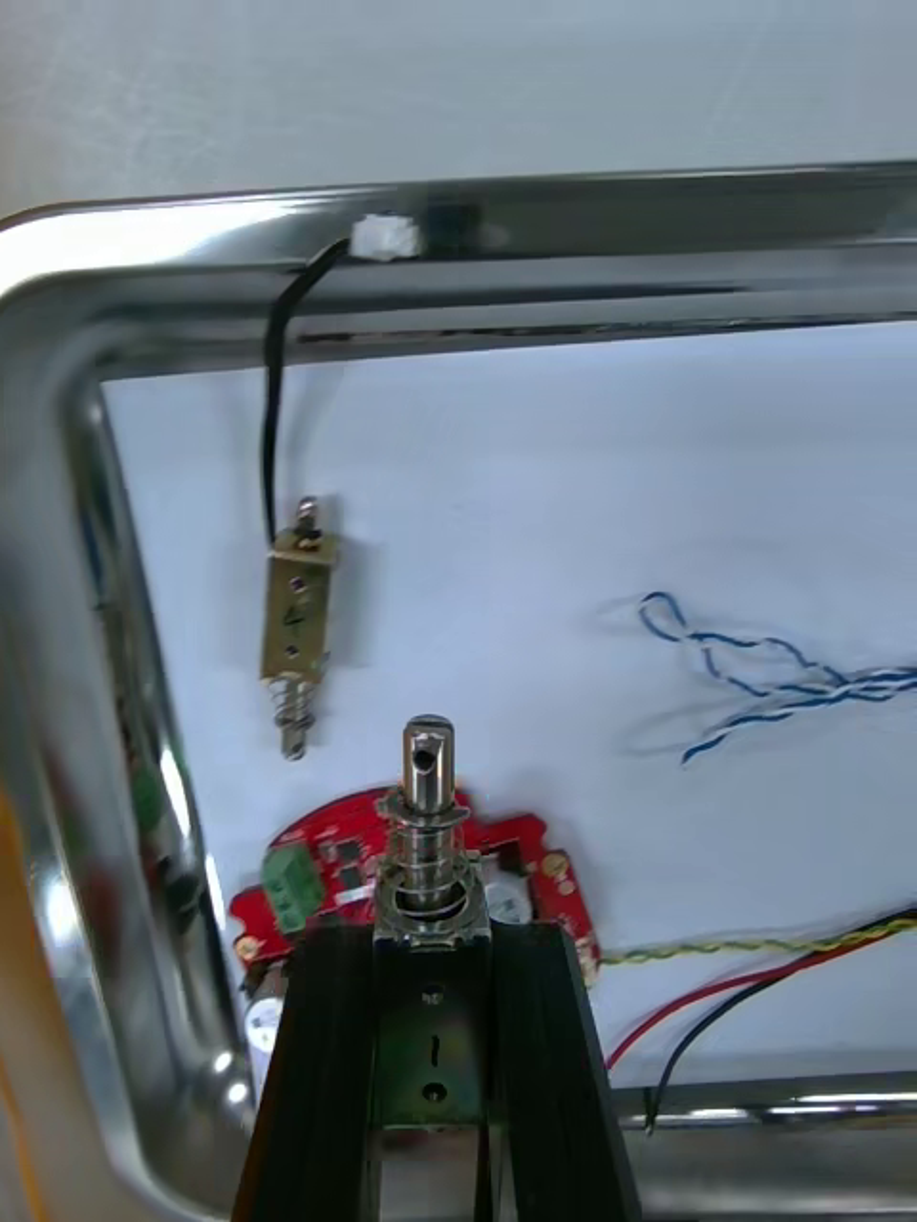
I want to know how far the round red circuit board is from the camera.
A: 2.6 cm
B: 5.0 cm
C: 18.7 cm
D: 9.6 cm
C
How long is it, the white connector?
1.1 cm
